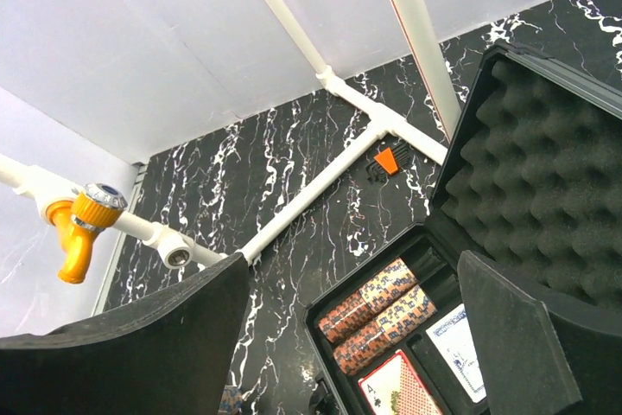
Tell me if the rolls near column 377, row 311 is further right than the fingers. yes
How far past the fingertips, in the pointing direction, is the rolls near column 377, row 311? I'd say 12.4 centimeters.
